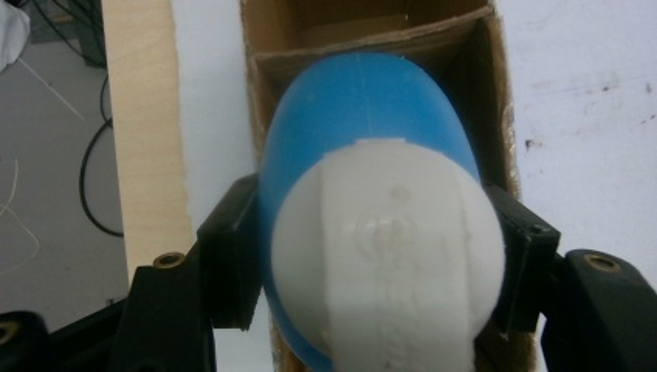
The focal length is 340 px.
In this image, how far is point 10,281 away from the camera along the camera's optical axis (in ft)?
3.62

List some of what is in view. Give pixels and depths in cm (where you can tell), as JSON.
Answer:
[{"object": "white cap", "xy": [388, 262], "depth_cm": 5.4}, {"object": "blue bottle", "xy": [364, 132]}]

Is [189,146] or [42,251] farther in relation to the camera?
[42,251]

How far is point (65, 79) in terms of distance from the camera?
3.630ft

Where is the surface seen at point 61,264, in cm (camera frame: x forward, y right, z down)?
(108.4, -87.0, 25.3)

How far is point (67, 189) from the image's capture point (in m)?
1.09

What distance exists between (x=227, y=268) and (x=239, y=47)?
0.951ft

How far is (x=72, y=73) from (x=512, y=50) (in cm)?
132.2

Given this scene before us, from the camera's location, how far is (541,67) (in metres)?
0.28

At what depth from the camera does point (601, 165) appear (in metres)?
0.27

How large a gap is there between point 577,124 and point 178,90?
355 mm

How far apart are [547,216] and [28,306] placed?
4.818ft

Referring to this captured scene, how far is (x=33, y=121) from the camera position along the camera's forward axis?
3.668 feet

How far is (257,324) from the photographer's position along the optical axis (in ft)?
0.99

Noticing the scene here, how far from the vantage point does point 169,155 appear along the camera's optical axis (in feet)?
1.08

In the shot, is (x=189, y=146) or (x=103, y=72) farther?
(x=103, y=72)

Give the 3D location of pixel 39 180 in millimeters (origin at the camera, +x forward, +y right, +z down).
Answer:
(1105, -959, -19)

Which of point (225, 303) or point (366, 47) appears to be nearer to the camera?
point (225, 303)
